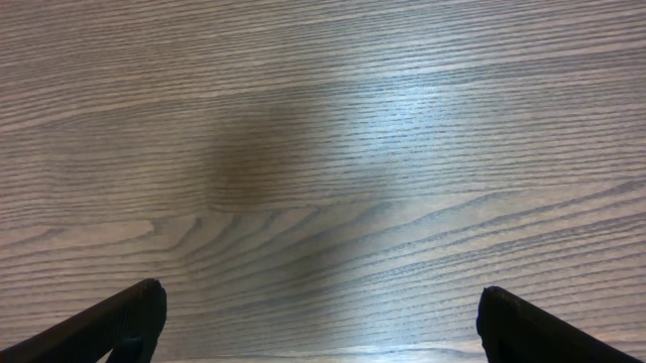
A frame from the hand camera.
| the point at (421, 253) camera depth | 25.3 centimeters |
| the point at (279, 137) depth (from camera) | 24.4 centimeters |
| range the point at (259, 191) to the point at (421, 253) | 13.3 centimeters |
